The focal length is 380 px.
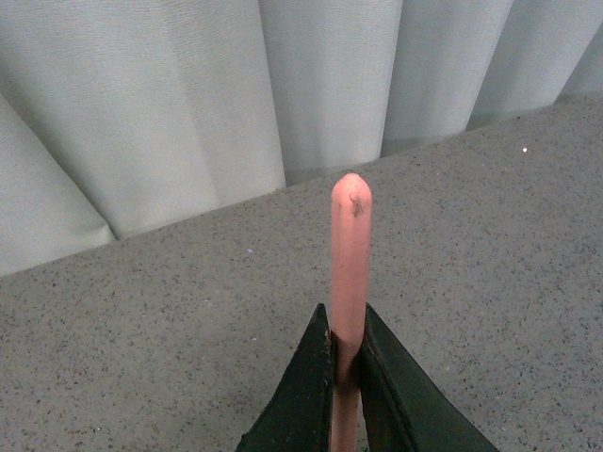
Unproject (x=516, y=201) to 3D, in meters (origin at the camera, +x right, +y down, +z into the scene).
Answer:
(0.201, -0.028, 0.348)

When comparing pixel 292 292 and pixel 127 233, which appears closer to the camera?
pixel 292 292

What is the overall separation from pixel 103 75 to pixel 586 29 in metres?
0.45

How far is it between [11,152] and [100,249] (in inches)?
4.38

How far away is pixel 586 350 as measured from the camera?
0.26m

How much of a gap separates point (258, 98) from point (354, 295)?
247mm

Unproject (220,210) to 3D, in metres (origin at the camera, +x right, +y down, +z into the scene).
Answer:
(-0.077, -0.019, 0.352)

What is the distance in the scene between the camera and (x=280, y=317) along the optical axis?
286 millimetres

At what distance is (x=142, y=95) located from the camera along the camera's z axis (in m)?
0.26

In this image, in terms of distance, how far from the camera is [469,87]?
0.38 metres

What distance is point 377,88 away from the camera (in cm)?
32.6

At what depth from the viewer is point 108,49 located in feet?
0.75

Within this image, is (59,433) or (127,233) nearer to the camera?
(59,433)

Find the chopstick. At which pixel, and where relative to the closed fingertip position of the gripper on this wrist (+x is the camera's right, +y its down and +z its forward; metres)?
(350, 255), offset (0.002, -0.017, -0.024)

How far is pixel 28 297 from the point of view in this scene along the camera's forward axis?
0.30 m

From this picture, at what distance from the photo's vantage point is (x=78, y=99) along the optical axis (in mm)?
253

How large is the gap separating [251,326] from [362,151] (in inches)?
8.19

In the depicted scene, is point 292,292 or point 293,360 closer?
point 293,360
